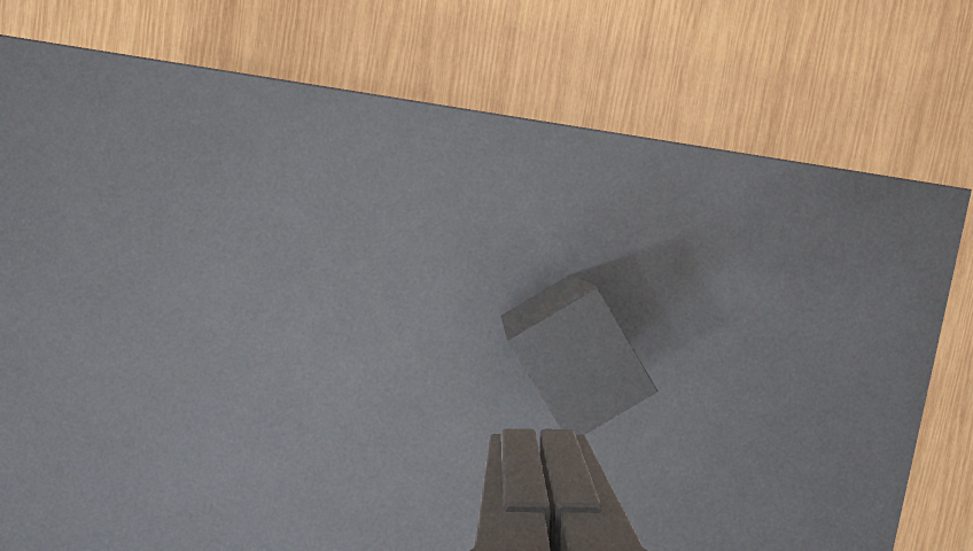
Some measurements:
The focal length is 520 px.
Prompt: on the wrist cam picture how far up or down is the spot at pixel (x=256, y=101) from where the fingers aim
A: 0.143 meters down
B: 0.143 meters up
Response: B

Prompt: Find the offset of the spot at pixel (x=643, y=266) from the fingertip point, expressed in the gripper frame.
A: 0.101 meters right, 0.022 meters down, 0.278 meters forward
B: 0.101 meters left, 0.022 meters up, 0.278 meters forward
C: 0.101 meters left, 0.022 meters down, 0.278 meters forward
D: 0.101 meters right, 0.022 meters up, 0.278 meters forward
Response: D

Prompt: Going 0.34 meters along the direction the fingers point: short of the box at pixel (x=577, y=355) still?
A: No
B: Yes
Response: A

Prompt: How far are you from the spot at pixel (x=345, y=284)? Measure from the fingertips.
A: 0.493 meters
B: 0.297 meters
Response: B

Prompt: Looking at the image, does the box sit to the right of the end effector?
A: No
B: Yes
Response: B

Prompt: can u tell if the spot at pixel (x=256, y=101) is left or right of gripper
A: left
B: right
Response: A

